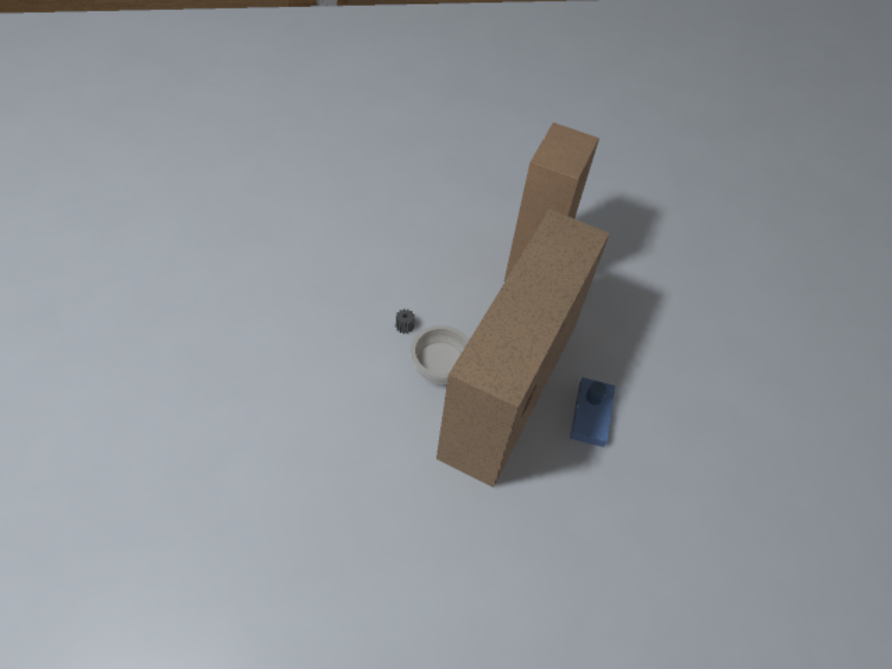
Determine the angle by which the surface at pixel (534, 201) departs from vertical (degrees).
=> 0 deg
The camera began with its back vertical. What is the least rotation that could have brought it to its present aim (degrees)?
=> 55 deg
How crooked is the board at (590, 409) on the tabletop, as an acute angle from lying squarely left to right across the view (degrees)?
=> 76 deg
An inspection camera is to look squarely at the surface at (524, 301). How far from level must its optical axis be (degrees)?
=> 90 deg
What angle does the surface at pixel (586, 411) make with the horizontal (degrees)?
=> 1 deg
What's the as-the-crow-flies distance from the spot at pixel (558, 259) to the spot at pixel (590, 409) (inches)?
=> 7 inches
